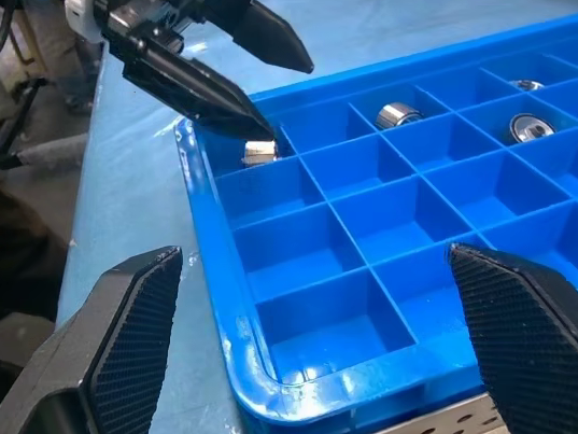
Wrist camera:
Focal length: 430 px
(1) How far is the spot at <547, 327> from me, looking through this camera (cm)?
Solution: ~7.2 centimetres
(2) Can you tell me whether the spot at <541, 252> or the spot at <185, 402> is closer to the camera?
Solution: the spot at <185, 402>
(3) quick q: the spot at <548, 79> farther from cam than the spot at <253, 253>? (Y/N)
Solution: Y
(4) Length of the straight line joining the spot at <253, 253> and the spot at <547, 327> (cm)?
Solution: ~17.5 centimetres
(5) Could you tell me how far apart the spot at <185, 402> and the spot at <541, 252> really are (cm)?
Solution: ~20.2 centimetres
